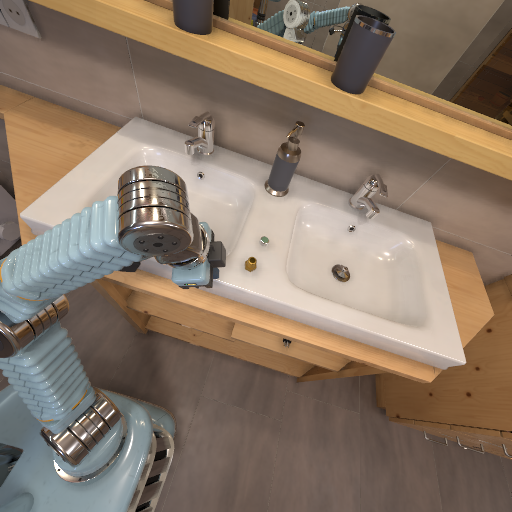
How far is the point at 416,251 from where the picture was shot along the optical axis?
696 mm

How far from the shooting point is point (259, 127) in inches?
26.23

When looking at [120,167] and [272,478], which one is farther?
[272,478]

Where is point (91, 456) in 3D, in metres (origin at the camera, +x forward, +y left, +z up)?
(0.531, 0.389, -0.474)

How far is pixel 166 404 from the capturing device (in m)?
1.119

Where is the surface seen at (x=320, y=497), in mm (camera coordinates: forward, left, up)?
(1062, -305, -1143)

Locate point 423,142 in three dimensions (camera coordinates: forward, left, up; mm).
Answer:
(477, -356, 241)

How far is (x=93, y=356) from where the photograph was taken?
1157mm

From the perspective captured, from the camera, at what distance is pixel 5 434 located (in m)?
0.598

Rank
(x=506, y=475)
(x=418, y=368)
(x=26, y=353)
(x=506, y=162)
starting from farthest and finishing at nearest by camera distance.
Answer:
(x=506, y=475), (x=418, y=368), (x=506, y=162), (x=26, y=353)

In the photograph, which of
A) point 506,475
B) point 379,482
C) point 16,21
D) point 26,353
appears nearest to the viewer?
point 26,353

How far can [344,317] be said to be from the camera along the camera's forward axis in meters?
0.518

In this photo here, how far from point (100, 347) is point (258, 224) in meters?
1.157

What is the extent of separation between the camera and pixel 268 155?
0.731 meters

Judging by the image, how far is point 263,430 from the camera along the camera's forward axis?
3.767 feet

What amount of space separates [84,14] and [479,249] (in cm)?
130.1

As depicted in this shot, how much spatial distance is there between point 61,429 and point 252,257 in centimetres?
51.8

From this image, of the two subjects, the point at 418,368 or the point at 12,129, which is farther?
the point at 12,129

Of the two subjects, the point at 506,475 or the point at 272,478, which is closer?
the point at 272,478

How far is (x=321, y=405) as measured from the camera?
1263mm

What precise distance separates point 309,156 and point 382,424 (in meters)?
1.502

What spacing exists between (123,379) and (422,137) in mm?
1497

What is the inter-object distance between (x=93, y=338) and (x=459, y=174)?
5.533 ft
